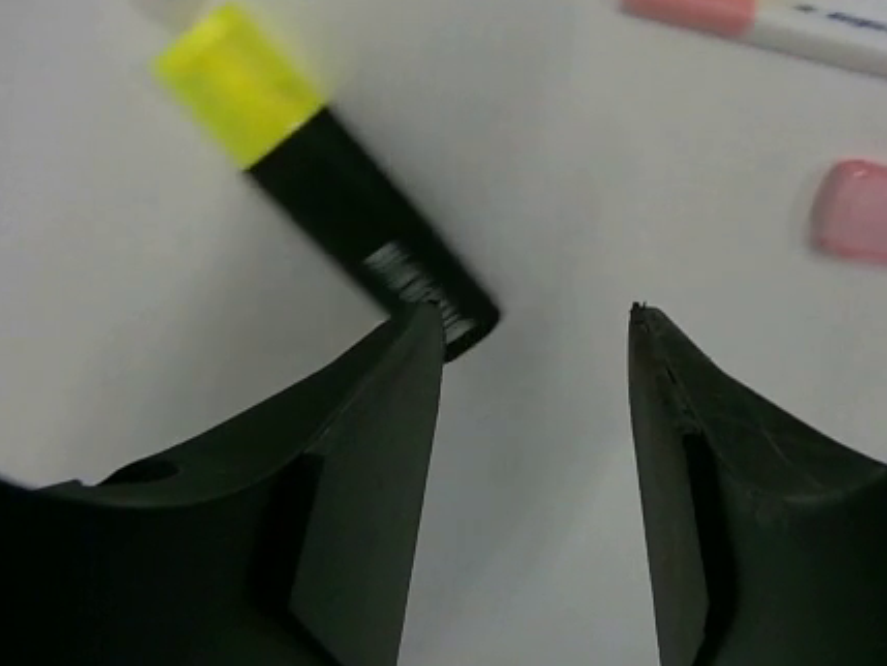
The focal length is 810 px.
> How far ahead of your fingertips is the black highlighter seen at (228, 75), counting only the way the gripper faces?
6.6 centimetres
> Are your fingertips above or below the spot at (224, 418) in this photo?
Above
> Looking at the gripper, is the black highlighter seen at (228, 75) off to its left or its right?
Left
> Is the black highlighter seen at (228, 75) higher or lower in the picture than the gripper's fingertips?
Higher
